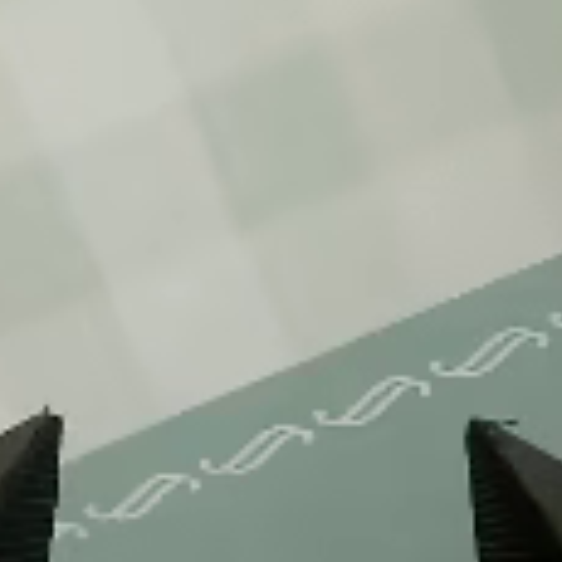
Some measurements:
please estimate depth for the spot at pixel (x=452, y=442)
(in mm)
326

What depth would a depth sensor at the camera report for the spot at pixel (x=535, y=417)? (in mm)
325

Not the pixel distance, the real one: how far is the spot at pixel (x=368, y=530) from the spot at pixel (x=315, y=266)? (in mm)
78

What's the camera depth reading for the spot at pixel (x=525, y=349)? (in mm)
321

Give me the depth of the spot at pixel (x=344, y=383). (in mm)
322

